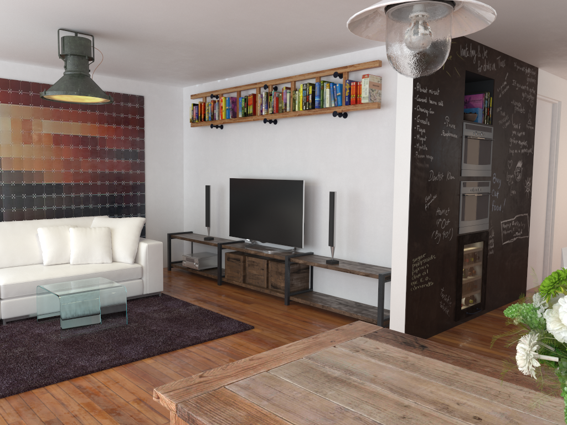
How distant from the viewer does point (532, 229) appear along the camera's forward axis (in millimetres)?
5764

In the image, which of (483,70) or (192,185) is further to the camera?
(192,185)

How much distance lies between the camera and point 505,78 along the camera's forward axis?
4741 millimetres

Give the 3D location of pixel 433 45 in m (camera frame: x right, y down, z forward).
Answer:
(0.37, -0.41, 1.21)

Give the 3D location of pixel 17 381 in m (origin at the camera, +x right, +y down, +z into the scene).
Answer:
(-1.67, 1.06, 3.08)

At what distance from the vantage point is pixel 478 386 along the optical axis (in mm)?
1439

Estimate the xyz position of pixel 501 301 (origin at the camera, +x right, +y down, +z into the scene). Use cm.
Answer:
(223, 92, 504)

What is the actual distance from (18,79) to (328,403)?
5.47 m

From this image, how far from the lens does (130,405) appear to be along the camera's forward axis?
283 centimetres

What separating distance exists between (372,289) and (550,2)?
2.71 m

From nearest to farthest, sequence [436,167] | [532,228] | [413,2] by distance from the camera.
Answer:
[413,2] → [436,167] → [532,228]

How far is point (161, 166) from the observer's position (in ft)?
22.0

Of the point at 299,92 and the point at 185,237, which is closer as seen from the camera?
the point at 299,92

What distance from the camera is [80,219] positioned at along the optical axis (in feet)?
17.4

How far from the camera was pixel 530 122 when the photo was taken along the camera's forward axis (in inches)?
207

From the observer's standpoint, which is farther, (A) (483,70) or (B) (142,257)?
(B) (142,257)

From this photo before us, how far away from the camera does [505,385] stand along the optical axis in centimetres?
145

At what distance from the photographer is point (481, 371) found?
1.55m

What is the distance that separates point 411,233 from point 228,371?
253cm

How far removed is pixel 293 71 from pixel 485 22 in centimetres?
416

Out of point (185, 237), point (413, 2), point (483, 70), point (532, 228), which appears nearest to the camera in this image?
point (413, 2)

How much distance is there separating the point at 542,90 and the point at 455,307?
2798mm

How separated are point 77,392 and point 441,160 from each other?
123 inches
